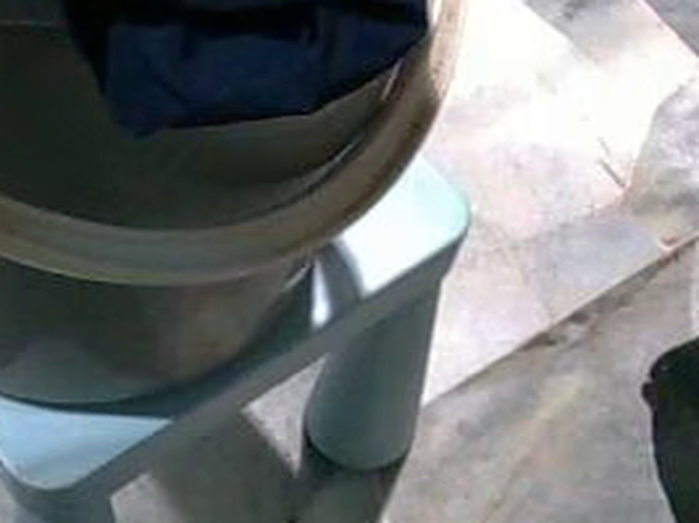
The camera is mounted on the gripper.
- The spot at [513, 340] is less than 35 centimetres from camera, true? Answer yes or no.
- no
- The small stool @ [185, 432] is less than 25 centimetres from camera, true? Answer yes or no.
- no
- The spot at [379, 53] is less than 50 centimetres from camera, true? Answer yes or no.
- yes
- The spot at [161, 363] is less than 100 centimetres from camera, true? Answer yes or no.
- yes
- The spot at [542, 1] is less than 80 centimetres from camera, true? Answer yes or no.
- no
